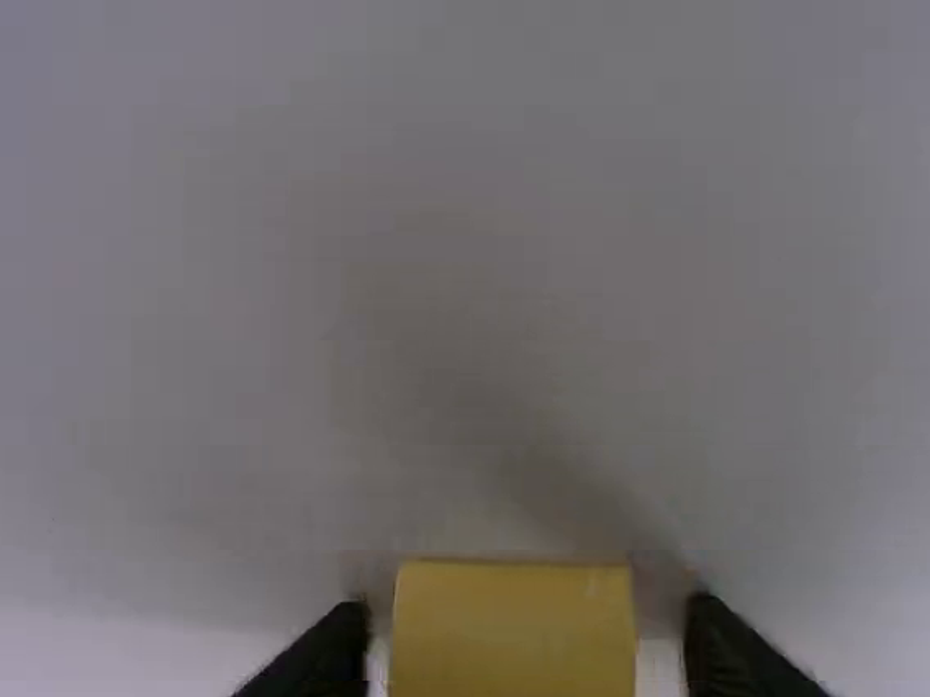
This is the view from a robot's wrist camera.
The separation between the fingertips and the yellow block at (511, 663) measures 18 mm.
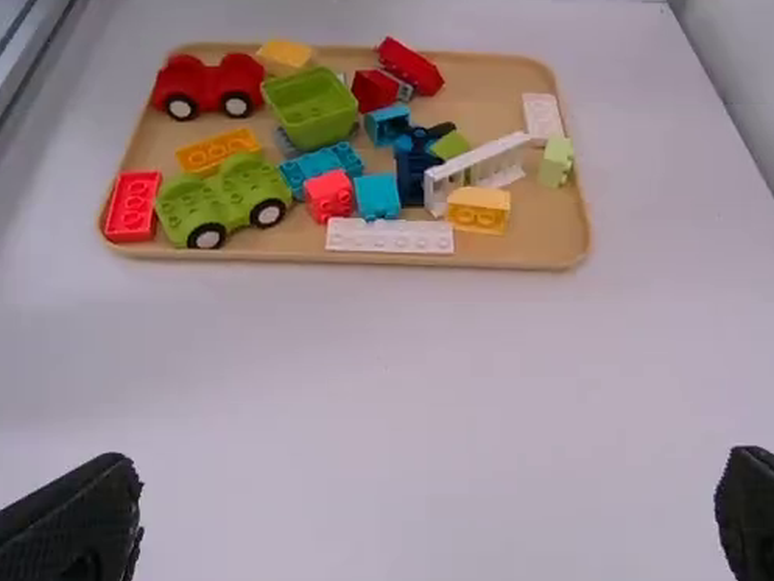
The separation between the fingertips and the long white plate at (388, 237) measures 373 mm.
